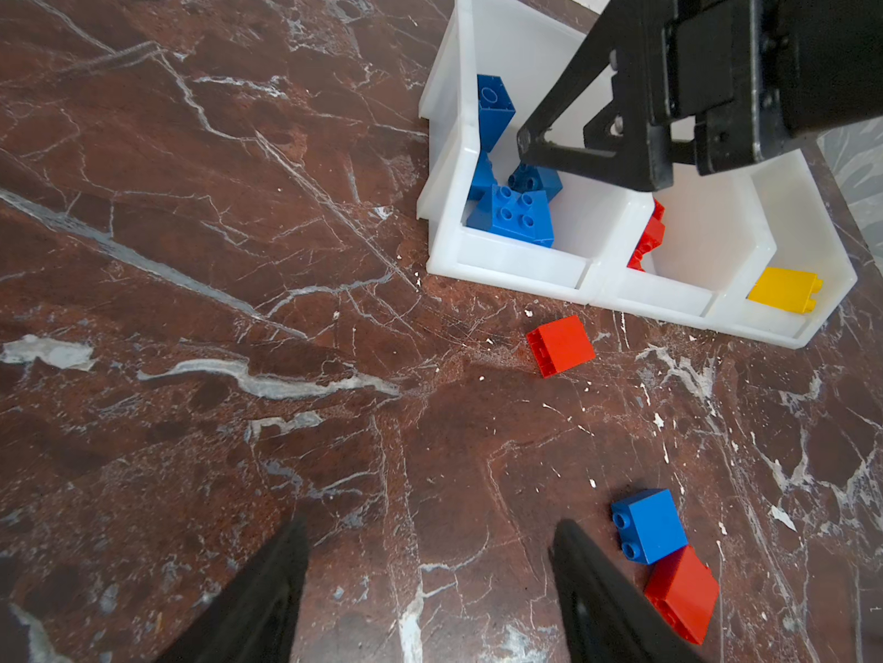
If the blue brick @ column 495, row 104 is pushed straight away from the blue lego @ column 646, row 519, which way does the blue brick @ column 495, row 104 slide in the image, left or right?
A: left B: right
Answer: A
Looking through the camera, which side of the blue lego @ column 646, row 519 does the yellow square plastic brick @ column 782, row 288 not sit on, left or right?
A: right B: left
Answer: B
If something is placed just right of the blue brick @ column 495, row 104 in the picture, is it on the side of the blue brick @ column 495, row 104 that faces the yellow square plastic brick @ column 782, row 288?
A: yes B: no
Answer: A
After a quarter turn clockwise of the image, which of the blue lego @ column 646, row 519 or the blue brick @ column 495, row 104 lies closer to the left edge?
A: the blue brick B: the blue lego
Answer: B
